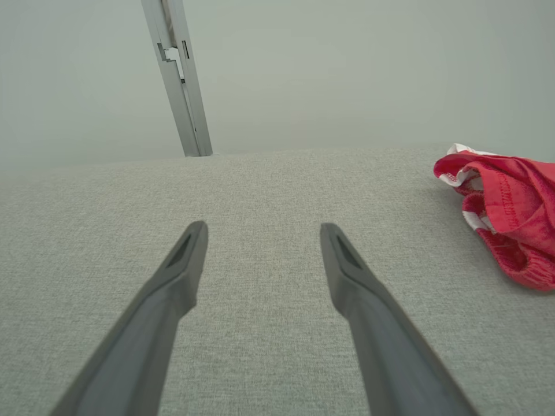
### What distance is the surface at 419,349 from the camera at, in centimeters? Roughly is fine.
It's about 6 centimeters away.

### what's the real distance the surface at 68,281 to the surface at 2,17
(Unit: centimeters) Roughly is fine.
roughly 70 centimeters

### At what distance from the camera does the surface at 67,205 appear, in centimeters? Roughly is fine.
It's 32 centimeters away.

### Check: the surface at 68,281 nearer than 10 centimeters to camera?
No.

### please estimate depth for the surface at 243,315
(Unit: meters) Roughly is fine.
That's 0.20 meters.

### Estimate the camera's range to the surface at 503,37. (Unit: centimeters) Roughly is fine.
I'd estimate 60 centimeters.

